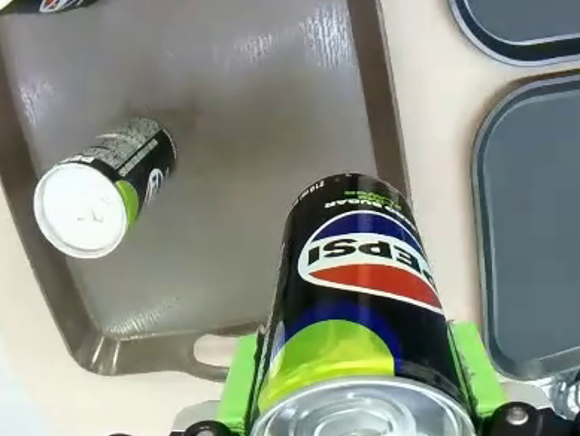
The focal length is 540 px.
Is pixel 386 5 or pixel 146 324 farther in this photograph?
pixel 146 324

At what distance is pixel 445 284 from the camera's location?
41.4cm

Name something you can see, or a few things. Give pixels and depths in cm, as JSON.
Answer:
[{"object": "can", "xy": [355, 315], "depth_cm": 11.4}]

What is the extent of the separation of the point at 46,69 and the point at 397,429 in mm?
347

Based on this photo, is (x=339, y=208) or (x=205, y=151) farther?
(x=205, y=151)

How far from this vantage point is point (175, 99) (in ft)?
1.172

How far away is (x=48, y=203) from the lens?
0.260 metres

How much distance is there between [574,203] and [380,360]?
13.94 inches

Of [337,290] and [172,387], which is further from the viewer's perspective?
[172,387]

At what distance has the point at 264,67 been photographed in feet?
1.144

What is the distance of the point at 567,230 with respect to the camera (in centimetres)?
39.4

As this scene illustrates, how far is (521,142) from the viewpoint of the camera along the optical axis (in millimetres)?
367

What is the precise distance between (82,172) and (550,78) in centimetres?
31.3

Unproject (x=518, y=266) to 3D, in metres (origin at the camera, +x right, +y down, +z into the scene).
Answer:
(0.184, 0.040, 0.406)

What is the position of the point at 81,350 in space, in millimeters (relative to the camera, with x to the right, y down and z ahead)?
(-175, 109, 418)

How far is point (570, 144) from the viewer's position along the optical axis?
1.202 ft

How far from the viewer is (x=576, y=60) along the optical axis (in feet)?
1.128

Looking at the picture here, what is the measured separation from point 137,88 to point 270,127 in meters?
0.096
